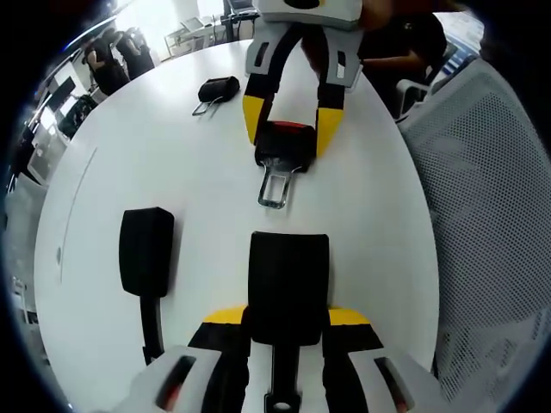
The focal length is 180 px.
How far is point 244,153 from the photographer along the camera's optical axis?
0.170m

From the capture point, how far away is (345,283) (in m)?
0.129

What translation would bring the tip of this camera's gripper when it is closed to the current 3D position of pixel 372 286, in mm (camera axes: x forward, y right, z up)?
(12, 67, 5)

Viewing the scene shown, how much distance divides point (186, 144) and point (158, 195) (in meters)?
0.070

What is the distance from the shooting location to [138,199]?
157 mm

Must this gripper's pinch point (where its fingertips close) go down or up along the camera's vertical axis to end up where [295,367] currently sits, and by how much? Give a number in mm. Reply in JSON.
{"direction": "down", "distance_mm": 49}

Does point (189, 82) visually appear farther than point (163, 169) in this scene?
Yes

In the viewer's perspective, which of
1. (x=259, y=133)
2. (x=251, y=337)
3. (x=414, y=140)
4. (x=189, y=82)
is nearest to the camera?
(x=251, y=337)

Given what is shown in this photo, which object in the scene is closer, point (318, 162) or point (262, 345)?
point (262, 345)

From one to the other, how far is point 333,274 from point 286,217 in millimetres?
59

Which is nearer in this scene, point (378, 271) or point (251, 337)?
point (251, 337)

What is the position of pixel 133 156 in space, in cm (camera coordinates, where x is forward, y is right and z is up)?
(18.1, -21.3, 9.1)

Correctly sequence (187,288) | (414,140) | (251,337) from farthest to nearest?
(414,140), (187,288), (251,337)

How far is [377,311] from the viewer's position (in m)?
0.120

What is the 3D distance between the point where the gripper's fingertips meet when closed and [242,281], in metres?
0.040

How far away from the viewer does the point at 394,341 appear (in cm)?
10.9

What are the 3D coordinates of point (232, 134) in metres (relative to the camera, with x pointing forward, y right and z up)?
(0.180, -0.057, 0.094)

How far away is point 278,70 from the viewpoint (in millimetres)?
121

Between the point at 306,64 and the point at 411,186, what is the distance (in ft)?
0.943

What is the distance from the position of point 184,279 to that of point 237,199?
83 mm

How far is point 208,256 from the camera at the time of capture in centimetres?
13.7

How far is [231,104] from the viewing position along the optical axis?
0.202 m

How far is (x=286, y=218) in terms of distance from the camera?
5.78 inches

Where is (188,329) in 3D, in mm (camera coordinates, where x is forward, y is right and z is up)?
(116, -79, -91)

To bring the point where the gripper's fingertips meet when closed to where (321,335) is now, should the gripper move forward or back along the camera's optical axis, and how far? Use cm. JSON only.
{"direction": "back", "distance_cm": 1.8}

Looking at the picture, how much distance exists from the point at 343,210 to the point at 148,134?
284 millimetres

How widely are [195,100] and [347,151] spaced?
237mm
